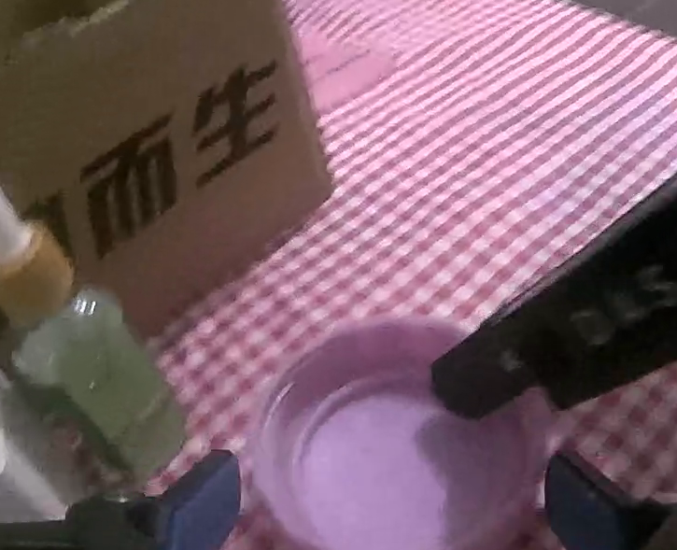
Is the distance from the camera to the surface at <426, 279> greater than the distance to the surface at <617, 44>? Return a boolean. false
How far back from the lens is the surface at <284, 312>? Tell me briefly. Somewhere near 23.5 centimetres.
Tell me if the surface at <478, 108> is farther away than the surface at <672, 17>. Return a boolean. false
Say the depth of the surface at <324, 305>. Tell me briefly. I'd estimate 23.3 centimetres.
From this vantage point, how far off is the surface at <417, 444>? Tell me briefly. The surface at <417, 444> sits about 15.7 centimetres away.
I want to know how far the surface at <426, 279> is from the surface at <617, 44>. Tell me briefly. Just about 19.6 centimetres.
